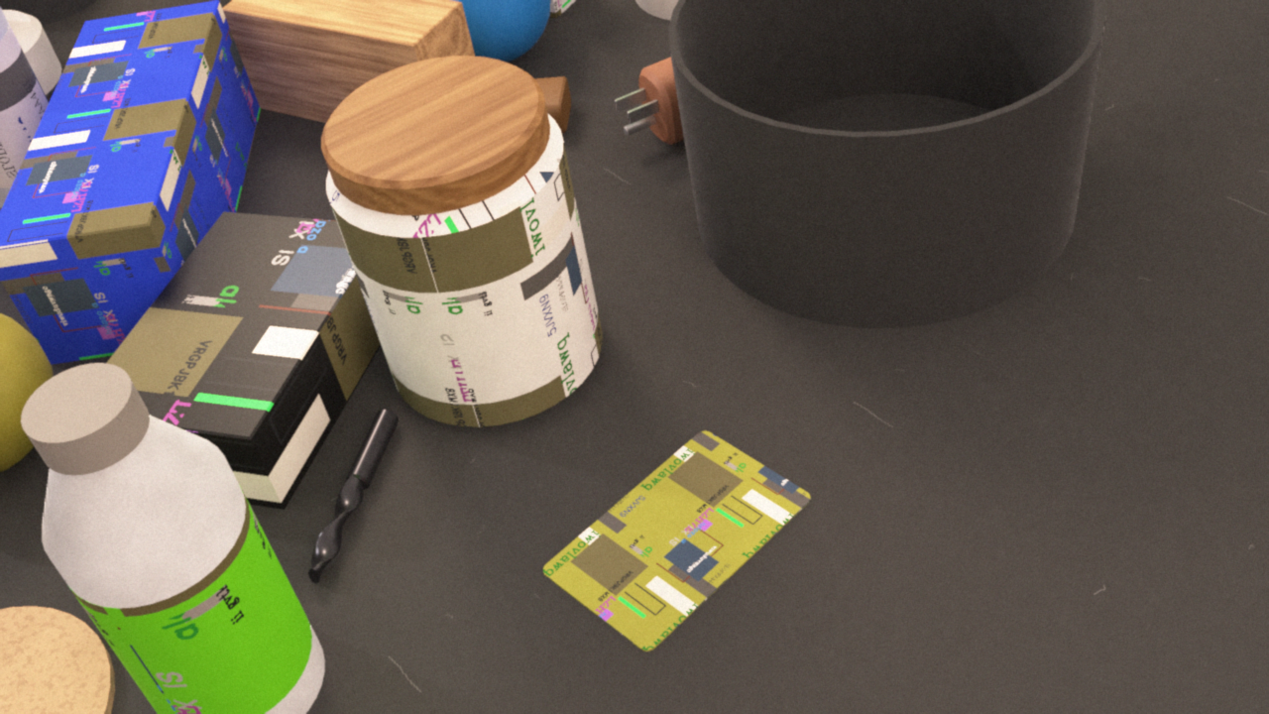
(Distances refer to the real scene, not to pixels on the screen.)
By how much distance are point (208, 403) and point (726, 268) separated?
21.7 centimetres

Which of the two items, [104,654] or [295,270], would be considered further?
[295,270]

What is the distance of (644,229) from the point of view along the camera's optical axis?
0.610 metres

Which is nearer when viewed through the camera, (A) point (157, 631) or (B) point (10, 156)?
(A) point (157, 631)

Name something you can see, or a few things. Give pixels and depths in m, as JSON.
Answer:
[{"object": "box", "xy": [125, 175], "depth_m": 0.577}]

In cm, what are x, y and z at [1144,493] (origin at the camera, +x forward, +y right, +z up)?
(46.8, 17.6, -4.7)

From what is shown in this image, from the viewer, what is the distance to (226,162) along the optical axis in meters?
0.658

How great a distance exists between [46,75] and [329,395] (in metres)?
0.352

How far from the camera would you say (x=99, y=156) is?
59.0 centimetres

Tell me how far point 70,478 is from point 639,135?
0.363m

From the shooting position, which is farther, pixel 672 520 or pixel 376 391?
pixel 376 391

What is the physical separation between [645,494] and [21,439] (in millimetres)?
247

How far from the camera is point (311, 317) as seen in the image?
0.532 meters

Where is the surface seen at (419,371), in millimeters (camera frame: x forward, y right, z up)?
(513, -81, -5)

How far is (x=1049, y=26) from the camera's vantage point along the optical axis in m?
0.575

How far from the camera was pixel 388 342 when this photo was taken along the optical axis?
51.5cm

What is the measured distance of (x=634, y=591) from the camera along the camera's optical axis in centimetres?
46.6

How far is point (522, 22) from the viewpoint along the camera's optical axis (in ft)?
2.273
